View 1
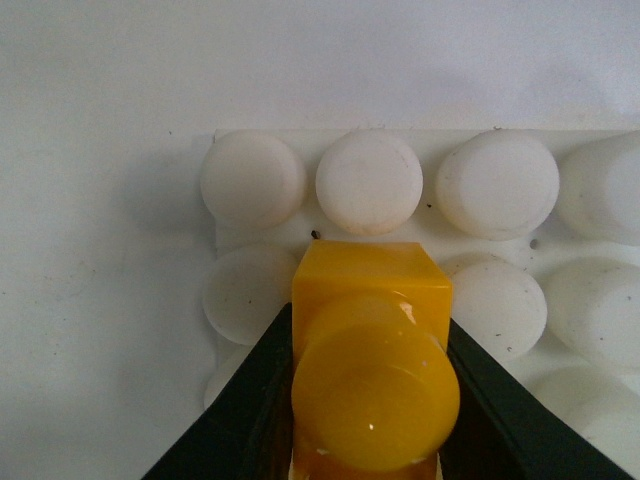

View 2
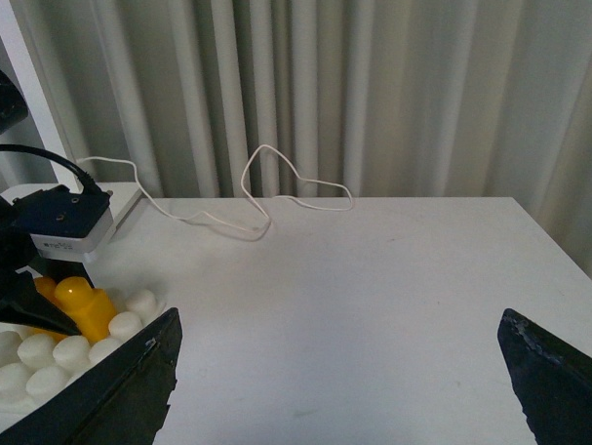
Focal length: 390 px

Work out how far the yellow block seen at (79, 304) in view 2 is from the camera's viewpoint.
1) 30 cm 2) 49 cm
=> 1)
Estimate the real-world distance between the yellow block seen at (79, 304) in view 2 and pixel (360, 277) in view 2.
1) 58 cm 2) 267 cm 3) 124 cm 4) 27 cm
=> 4)
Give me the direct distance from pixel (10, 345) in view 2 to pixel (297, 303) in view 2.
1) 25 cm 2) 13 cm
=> 1)
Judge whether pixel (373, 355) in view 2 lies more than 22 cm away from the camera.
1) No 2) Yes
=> 2)
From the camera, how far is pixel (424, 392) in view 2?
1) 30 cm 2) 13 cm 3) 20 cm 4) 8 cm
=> 1)
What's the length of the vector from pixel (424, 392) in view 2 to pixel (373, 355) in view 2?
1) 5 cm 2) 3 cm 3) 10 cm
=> 1)
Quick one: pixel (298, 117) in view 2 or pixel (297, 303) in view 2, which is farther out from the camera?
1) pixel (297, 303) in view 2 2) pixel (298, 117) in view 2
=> 2)
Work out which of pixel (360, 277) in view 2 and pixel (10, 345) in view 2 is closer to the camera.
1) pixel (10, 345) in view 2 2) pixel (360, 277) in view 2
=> 1)
